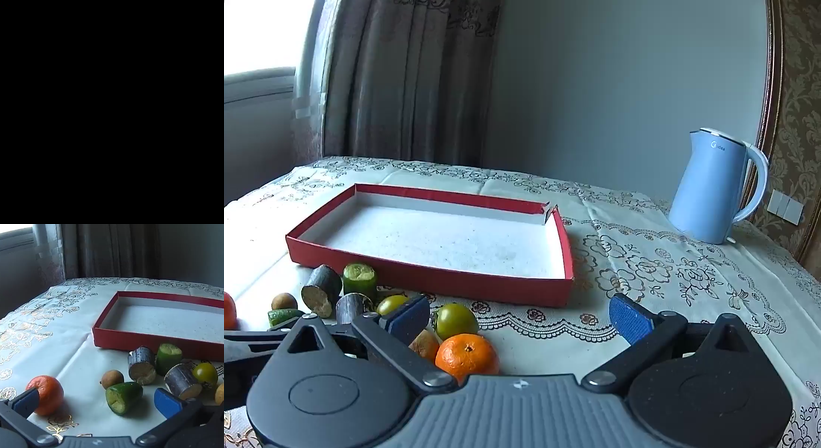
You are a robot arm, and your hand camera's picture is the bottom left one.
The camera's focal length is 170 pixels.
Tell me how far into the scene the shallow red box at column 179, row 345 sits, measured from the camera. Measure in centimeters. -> 23.1cm
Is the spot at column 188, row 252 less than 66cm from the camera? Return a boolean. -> False
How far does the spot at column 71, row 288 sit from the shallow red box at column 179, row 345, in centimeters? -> 45.5cm
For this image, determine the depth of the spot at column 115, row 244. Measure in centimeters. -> 87.1cm
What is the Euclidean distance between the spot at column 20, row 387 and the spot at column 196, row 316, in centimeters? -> 36.4cm
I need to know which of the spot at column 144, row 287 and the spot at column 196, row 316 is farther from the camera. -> The spot at column 144, row 287
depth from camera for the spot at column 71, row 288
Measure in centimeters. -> 57.8cm
